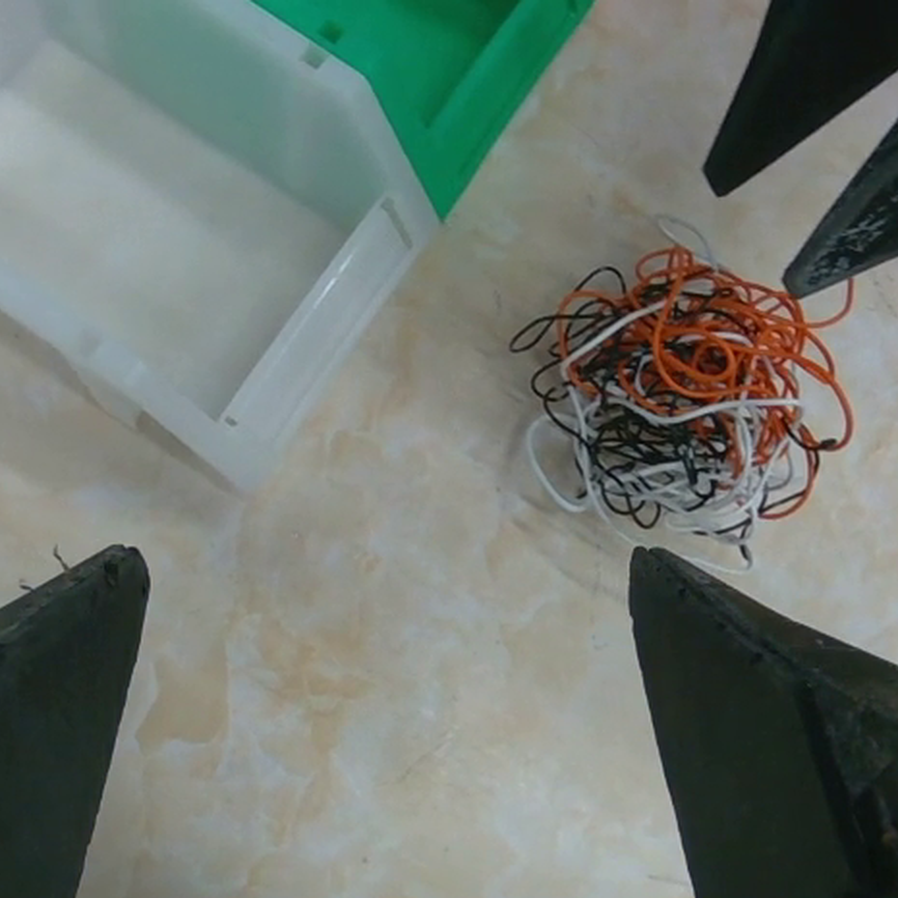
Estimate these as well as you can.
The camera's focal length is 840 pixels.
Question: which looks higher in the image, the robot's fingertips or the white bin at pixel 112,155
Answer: the white bin at pixel 112,155

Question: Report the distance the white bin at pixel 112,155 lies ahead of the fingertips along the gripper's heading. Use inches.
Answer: approx. 8.4 inches

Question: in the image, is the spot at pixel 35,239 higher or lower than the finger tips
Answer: higher

